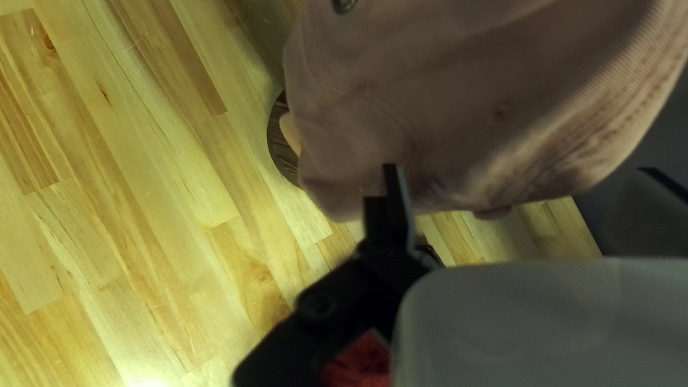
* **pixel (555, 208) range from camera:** 61.9 centimetres.
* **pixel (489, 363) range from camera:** 6.1 centimetres.
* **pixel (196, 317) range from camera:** 41.5 centimetres.
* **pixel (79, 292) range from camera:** 38.7 centimetres.
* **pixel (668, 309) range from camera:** 6.7 centimetres.
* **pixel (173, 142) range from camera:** 44.9 centimetres.
